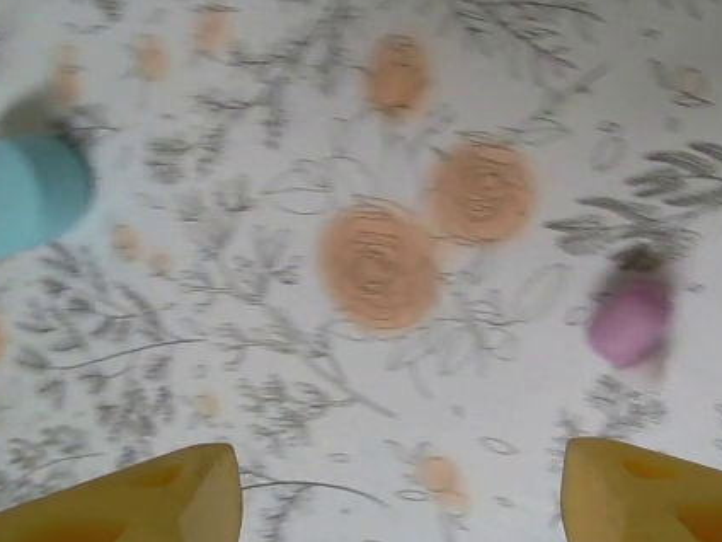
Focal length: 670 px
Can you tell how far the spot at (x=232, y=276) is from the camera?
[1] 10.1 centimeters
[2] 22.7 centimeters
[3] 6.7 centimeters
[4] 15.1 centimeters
[2] 22.7 centimeters
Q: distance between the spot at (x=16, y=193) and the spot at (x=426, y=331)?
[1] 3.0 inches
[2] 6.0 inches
[2] 6.0 inches
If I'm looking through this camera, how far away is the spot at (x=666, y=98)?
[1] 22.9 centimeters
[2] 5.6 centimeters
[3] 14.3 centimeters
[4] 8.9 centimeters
[3] 14.3 centimeters
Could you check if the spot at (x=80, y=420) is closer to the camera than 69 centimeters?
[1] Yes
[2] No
[1] Yes
